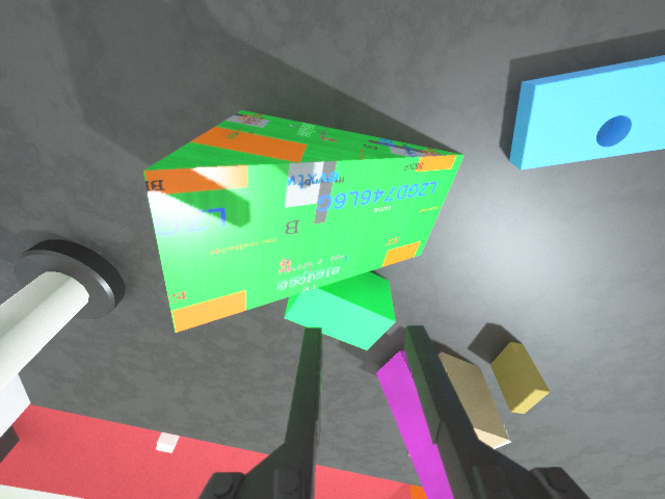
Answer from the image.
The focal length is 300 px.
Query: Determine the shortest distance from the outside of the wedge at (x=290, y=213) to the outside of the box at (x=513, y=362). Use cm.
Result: 16.3 centimeters.
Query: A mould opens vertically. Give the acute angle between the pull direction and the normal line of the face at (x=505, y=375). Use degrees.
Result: 90°.
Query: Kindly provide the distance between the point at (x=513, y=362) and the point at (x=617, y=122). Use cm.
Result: 23.7 centimeters.
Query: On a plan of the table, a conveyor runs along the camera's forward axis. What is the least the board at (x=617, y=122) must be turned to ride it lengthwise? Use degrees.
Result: 76°.
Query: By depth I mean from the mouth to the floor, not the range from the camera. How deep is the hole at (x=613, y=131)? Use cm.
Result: 1.5 centimeters.
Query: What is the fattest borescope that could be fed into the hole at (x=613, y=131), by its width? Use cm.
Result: 1.9 centimeters.
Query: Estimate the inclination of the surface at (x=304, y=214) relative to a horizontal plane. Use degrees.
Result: 36°.
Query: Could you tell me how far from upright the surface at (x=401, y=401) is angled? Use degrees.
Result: 23°.
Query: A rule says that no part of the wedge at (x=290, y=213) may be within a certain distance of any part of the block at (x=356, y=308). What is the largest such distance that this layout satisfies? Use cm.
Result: 1.1 centimeters.
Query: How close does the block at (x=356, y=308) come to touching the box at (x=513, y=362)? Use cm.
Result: 16.3 centimeters.
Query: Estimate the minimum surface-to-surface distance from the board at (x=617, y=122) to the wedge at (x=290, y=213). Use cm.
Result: 3.2 centimeters.
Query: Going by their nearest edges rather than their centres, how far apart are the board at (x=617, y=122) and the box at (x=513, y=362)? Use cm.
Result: 20.8 centimeters.
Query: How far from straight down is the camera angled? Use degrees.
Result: 35°.
